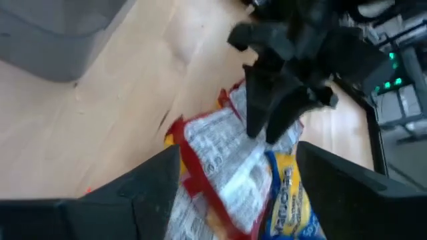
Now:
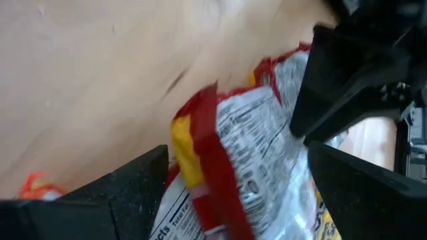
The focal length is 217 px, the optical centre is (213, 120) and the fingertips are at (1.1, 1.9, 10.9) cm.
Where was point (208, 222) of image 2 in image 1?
[193, 191]
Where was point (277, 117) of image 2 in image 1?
[235, 127]
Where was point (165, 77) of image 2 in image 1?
[156, 116]
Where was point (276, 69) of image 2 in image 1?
[231, 95]
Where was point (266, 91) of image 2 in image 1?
[225, 110]
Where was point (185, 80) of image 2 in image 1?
[170, 115]
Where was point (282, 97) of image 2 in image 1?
[240, 112]
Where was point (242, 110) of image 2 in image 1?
[202, 126]
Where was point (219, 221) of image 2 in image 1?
[199, 189]
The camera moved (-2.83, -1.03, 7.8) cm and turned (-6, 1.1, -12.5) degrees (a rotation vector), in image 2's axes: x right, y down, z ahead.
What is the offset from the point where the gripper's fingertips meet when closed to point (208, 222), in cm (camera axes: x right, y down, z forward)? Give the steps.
Match in image 1: (193, 191)
Lens distortion: small
Without the rotation = (193, 191) rotated by (6, -1.1, 12.5) degrees = (177, 161)
Parallax in y = 161 - 222 = -61 px
Pixels from centre = 161 - 120 = 41 px
Depth = (focal length * move down - pixels from centre * move ahead) / parallax = (217 * (-1.03) - 41 * 7.8) / (-61) = (-223.51 - 319.8) / (-61) = -543.31 / (-61) = 8.9 cm
Right of the camera = (x - centre x) * depth / focal length = (208 - 213) * 8.9 / 217 = -0.2 cm
Down from the camera = (y - centre y) * depth / focal length = (222 - 120) * 8.9 / 217 = 4.2 cm
From the fingertips = (right, down, depth) - fingertips = (-0.2, 4.2, 8.9) - (1.1, 1.9, 10.9) = (-1.3, 2.3, -2.0) cm
If I closed now, would that point be between the fingertips? maybe
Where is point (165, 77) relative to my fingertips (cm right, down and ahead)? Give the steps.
Match in image 1: (156, 116)
Lens distortion: small, but the shift is too small to rely on once the turn is undone
Depth ~ 15.4 cm
Right of the camera = (x - centre x) * depth / focal length = (165 - 213) * 15.4 / 217 = -3.4 cm
Down from the camera = (y - centre y) * depth / focal length = (77 - 120) * 15.4 / 217 = -3.1 cm
From the fingertips = (right, down, depth) - fingertips = (-3.4, -3.1, 15.4) - (1.1, 1.9, 10.9) = (-4.5, -5.0, 4.5) cm
If I closed now, would that point be between the fingertips? no
